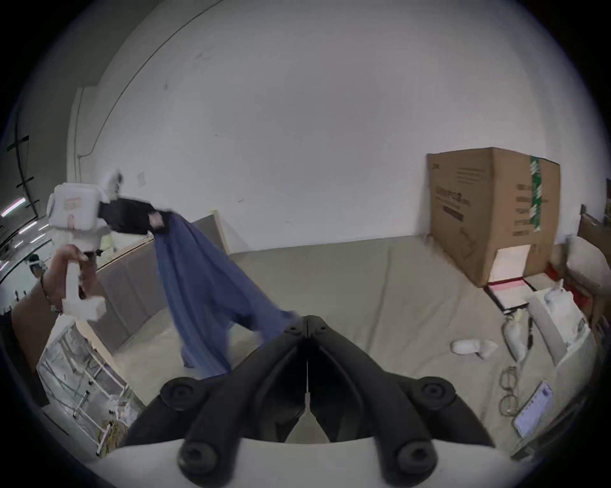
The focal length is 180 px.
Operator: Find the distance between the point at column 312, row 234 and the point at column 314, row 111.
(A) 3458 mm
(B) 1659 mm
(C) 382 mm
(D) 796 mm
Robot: (D) 796 mm
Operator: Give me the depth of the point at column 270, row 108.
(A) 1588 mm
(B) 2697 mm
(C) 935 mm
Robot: (C) 935 mm
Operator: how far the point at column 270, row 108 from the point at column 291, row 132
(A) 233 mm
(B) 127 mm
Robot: (A) 233 mm
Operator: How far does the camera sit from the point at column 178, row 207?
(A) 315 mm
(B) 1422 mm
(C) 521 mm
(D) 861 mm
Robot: (B) 1422 mm
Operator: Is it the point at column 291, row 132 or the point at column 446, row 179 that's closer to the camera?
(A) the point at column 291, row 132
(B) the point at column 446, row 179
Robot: (B) the point at column 446, row 179
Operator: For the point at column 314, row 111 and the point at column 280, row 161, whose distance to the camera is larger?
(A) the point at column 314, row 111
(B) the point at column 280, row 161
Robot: (B) the point at column 280, row 161
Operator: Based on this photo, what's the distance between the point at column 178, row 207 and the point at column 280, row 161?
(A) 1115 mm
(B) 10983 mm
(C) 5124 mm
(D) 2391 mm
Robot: (A) 1115 mm
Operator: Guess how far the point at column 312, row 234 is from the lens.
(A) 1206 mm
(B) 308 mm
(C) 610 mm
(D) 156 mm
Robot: (A) 1206 mm
